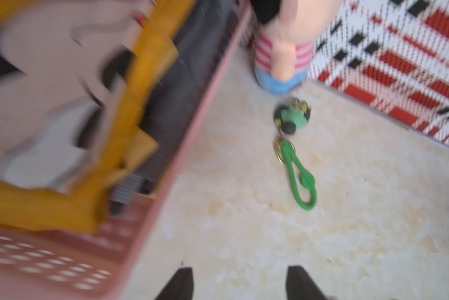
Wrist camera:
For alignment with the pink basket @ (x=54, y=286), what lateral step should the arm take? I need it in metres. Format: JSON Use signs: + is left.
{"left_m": 0.10}
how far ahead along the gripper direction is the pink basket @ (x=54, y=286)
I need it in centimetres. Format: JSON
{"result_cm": 1}
